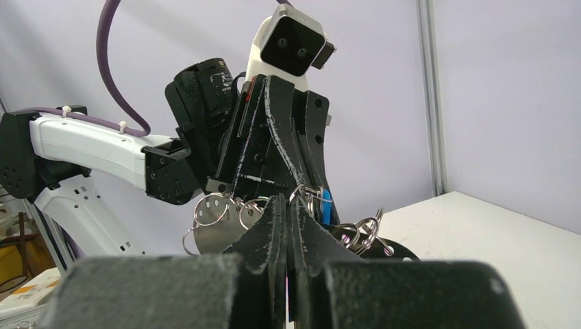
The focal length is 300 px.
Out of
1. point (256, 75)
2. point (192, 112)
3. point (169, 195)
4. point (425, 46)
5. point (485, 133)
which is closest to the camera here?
point (256, 75)

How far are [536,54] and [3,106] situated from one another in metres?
1.044

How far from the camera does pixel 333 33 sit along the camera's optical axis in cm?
72.3

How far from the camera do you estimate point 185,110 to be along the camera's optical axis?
29.4 centimetres

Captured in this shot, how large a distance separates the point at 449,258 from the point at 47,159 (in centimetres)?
69.0

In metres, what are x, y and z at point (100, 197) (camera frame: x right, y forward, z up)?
(-0.286, 0.440, -0.045)

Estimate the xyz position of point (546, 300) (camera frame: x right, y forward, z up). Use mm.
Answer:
(386, 444, -202)

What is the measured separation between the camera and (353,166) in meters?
0.824

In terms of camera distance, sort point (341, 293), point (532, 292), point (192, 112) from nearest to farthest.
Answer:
point (341, 293), point (192, 112), point (532, 292)

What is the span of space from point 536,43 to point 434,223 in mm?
422

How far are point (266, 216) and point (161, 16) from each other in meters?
0.659

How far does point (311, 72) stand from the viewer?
0.731 m

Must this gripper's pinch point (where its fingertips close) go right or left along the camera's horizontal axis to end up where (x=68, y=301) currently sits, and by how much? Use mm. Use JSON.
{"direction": "left", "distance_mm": 23}

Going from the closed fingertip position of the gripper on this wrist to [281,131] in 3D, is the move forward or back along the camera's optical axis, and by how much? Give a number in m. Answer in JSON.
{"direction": "forward", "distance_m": 0.050}

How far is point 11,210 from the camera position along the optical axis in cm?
286.2

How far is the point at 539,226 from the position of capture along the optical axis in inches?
24.43

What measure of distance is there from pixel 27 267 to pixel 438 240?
3229 millimetres

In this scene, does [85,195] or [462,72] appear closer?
[85,195]

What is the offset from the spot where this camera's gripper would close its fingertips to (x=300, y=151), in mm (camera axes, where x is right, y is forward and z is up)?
(8, 53, 29)

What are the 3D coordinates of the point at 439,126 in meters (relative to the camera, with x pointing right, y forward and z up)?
(0.425, 0.843, 0.116)

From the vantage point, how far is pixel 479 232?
647mm

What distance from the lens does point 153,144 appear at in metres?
0.343

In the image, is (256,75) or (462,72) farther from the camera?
(462,72)

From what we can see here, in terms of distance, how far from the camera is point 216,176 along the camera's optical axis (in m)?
0.228

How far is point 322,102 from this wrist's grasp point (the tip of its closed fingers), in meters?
0.113

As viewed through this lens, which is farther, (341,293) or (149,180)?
(149,180)

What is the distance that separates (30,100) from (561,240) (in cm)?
109.0
